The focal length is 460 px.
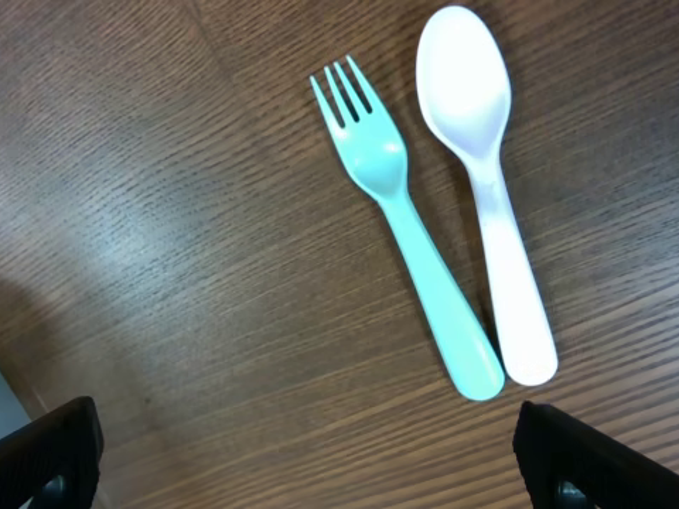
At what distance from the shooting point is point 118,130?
0.203 meters

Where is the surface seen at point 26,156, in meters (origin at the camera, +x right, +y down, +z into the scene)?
(-0.151, -0.047, 0.212)

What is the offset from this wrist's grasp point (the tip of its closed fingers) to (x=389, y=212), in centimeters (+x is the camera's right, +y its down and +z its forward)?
(2.5, -5.2, 9.5)

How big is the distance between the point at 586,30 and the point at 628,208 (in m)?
0.071

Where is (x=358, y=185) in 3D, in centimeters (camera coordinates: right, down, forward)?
(0.8, -2.9, 19.7)

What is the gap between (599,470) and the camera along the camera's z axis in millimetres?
71

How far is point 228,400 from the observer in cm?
23.7

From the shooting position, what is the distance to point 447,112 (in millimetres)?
176

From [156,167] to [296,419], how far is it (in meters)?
0.142

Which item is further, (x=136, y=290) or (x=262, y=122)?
(x=136, y=290)

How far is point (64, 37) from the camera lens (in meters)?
0.195

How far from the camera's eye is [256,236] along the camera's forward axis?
0.688 feet

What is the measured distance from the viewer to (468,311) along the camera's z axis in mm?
200

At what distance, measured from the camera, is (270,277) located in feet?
0.704

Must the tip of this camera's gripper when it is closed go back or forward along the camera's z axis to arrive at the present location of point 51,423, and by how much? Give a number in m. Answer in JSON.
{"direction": "back", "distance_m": 0.019}

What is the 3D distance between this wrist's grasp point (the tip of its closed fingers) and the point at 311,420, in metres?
0.148

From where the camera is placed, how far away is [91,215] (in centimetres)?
21.7

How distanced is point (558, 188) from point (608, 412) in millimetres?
107

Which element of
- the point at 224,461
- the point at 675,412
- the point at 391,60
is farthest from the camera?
the point at 224,461

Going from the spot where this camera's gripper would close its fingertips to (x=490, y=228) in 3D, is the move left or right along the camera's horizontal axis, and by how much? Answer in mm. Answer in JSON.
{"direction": "right", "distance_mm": 64}

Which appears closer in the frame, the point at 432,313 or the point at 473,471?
the point at 432,313

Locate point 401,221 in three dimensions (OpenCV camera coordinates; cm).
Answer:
(2.5, -1.4, 19.0)

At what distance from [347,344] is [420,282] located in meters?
0.049

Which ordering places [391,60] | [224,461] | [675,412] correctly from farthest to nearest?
[224,461], [675,412], [391,60]

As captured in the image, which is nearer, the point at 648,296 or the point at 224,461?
the point at 648,296

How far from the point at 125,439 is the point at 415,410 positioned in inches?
6.40

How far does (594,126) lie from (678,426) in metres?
0.141
